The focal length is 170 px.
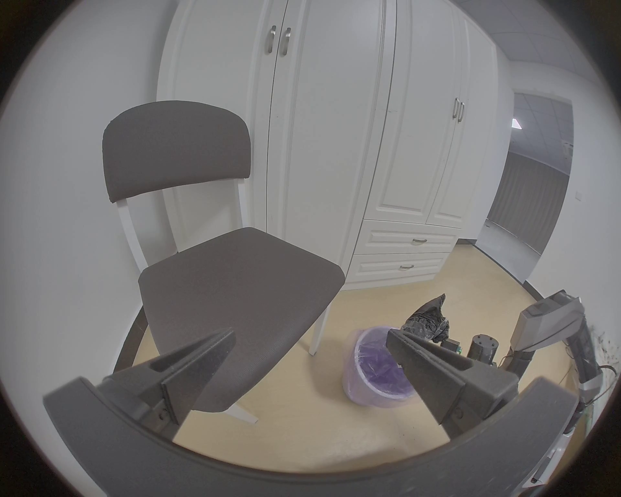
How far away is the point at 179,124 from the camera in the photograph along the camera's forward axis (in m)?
0.259

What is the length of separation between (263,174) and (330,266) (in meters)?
0.382

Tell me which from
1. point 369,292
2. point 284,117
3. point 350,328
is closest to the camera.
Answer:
point 284,117

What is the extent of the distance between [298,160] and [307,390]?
803mm

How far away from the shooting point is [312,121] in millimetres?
461

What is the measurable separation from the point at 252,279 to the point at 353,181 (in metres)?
0.504

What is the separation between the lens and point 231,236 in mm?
464

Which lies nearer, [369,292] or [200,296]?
[200,296]

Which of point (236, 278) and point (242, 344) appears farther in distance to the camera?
point (236, 278)

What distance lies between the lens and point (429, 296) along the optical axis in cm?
94.4

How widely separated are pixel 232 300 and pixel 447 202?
3.443 feet

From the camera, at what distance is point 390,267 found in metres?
0.897

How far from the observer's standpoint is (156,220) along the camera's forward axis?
2.239 ft

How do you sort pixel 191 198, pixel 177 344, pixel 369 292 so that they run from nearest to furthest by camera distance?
pixel 177 344 < pixel 191 198 < pixel 369 292

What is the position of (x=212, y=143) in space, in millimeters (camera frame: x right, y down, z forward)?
(-245, -266, 344)

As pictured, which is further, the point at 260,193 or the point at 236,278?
the point at 260,193

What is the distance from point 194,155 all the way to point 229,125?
13.1 cm

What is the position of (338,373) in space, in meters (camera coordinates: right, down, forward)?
(0.111, 0.476, 0.545)

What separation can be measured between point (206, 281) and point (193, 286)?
0.096ft

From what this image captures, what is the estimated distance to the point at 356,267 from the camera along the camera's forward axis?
848mm

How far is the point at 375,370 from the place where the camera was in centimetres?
47.1

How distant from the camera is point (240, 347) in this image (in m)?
0.206

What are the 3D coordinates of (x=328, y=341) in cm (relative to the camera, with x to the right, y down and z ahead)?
(8.2, 40.0, 66.5)
